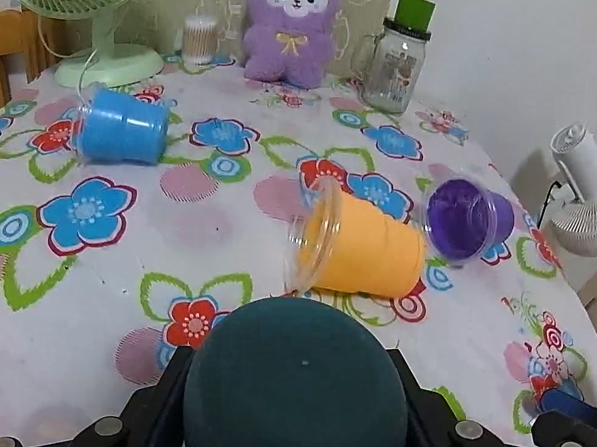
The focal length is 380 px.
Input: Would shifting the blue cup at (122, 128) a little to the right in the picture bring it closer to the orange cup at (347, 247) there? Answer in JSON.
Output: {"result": "yes"}
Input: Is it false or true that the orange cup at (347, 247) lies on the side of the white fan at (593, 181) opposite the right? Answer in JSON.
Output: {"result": "true"}
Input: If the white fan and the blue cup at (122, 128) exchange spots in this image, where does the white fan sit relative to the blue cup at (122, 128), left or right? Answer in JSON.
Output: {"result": "left"}
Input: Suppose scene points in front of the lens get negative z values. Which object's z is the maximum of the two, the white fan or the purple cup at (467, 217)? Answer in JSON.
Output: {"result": "the purple cup"}
